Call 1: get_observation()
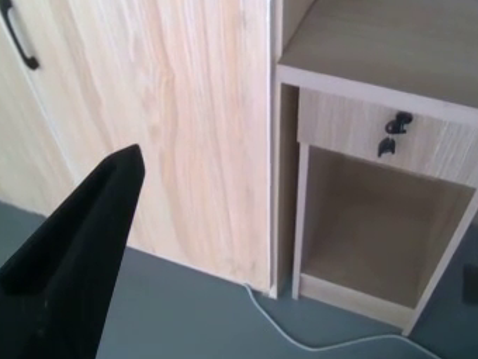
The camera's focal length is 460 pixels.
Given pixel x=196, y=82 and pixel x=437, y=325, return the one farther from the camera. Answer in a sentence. Pixel x=437, y=325 is the more distant one.
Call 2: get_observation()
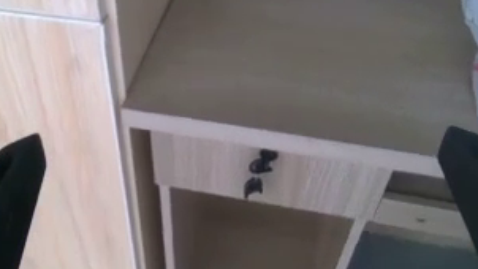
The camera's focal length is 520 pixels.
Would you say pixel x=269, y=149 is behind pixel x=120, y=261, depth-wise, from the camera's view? no
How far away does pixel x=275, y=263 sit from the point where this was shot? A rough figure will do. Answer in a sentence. The depth is 102 centimetres.
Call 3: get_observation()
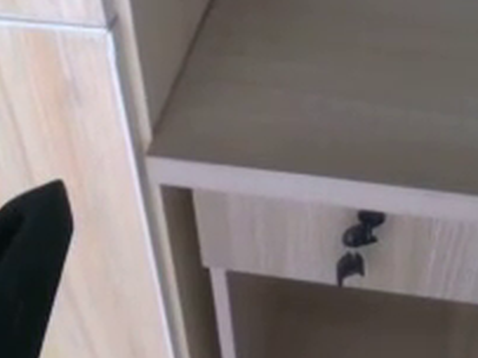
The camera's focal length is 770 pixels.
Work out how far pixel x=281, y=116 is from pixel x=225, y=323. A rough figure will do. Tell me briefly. Best guess: 23 centimetres.
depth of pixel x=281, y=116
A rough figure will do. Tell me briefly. Depth: 58 centimetres.
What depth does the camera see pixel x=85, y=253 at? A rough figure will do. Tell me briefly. Close to 64 centimetres.
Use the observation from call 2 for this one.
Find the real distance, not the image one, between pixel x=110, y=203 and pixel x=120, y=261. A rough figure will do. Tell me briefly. Somewhere around 14 centimetres.
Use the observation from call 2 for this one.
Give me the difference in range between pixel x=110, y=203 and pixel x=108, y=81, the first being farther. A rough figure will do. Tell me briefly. Looks like 14 centimetres.
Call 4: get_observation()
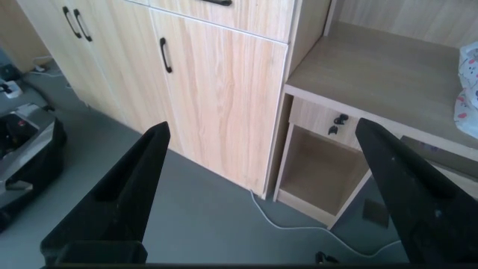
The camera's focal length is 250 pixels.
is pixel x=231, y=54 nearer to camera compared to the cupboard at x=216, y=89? yes
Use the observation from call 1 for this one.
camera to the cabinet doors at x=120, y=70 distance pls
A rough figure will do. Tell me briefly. 66 centimetres, roughly.
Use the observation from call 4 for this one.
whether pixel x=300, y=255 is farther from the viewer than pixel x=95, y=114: no
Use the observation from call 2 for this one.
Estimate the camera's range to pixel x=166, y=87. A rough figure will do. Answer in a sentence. It's roughly 58 centimetres from the lens.
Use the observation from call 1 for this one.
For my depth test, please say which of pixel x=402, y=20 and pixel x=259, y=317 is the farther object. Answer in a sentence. I think pixel x=259, y=317.
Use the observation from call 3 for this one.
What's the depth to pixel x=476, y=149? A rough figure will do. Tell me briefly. Around 55 centimetres.
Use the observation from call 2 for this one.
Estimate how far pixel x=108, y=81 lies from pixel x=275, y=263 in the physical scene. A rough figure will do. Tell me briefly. Close to 62 centimetres.
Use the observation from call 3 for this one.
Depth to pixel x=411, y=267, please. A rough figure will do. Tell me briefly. Around 59 centimetres.
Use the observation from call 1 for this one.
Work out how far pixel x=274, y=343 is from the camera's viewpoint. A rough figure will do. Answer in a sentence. I'd estimate 98 centimetres.
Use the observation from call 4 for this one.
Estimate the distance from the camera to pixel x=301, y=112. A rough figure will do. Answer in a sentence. It's 67 centimetres away.
